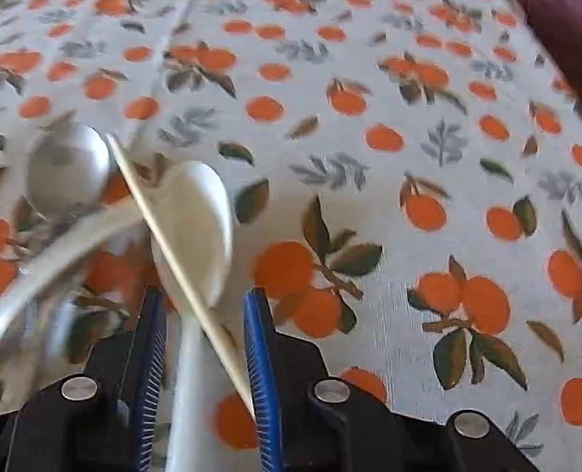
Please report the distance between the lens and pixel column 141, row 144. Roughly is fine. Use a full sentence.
Pixel column 141, row 144 appears at a camera distance of 0.22 metres.
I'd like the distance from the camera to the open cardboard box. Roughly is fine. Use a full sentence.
This image doesn't seem to have an open cardboard box in it.
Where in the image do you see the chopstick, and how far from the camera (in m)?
column 192, row 293, 0.16 metres
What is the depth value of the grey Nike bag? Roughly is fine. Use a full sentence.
I can't spot any grey Nike bag.
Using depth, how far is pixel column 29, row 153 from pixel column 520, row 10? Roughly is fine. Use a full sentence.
The vector from pixel column 29, row 153 to pixel column 520, row 10 has a length of 0.69 metres.
